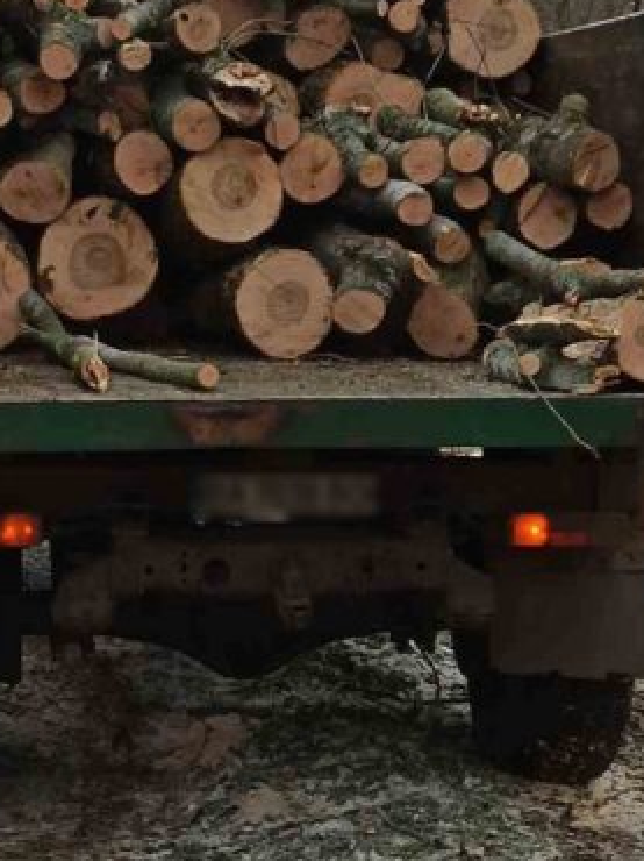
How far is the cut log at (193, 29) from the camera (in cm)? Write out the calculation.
Opposite edges: (196, 2), (196, 55)
Real size ≈ 15.6 cm
Size in the image = 55 - 2 = 53 px
Focal length ≈ 1740 px
Distance = focal length × real size / size in the image = 1740 × 15.6 / 53 = 512.2 cm
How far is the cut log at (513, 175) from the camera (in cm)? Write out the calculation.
Opposite edges: (510, 150), (510, 195)
Real size ≈ 13.5 cm
Size in the image = 195 - 150 = 45 px
Distance = focal length × real size / size in the image = 1740 × 13.5 / 45 = 522.0 cm
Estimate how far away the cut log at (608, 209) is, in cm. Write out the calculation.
Opposite edges: (618, 181), (618, 229)
Real size ≈ 14.3 cm
Size in the image = 229 - 181 = 48 px
Distance = focal length × real size / size in the image = 1740 × 14.3 / 48 = 518.4 cm
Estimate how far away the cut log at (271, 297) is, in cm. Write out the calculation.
Opposite edges: (193, 303), (333, 303)
Real size ≈ 38.1 cm
Size in the image = 333 - 193 = 140 px
Distance = focal length × real size / size in the image = 1740 × 38.1 / 140 = 473.5 cm
